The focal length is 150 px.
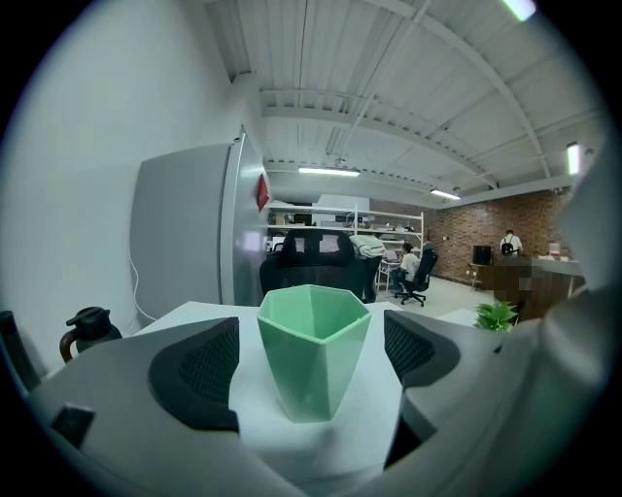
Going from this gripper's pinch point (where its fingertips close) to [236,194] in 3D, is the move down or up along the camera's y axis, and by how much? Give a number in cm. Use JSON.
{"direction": "up", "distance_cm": 22.3}

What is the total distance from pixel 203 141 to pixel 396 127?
8.014ft

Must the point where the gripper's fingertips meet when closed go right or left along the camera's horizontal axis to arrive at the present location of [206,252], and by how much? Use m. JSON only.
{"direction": "left", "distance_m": 0.360}

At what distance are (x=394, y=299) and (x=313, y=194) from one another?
10.840 ft

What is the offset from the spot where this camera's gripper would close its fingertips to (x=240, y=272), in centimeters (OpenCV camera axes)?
(-26.7, 4.0, 38.3)

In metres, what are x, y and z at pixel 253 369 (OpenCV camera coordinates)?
(-0.059, 0.121, 0.114)

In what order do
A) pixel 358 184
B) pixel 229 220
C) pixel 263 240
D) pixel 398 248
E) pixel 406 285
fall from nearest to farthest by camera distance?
pixel 229 220 → pixel 263 240 → pixel 406 285 → pixel 398 248 → pixel 358 184

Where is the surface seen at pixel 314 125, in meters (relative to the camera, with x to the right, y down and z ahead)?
(0.024, -1.862, 1.889)

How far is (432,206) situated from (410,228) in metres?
1.627

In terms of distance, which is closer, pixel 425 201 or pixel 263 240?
pixel 263 240

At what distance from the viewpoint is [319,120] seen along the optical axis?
1.563m

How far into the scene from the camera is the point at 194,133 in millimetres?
697

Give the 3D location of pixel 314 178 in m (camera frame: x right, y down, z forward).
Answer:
(0.040, -1.763, 3.584)

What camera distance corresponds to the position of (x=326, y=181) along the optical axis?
11.462 feet

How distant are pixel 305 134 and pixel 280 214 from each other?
1618mm

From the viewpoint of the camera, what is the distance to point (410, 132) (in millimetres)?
1698

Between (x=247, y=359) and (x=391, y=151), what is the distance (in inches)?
131.55

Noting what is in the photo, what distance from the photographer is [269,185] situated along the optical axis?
3483 millimetres

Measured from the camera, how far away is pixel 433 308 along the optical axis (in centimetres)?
212.9

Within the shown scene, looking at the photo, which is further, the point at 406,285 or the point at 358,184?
the point at 358,184

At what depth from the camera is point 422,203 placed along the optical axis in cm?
393.9

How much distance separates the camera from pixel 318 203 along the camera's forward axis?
4.914 m

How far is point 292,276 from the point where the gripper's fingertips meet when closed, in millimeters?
536

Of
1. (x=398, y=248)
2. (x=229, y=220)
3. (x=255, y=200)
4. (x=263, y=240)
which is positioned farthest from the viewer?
(x=398, y=248)

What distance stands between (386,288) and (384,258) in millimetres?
681

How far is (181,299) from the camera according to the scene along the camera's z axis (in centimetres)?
42.4

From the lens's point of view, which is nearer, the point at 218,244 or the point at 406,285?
the point at 218,244
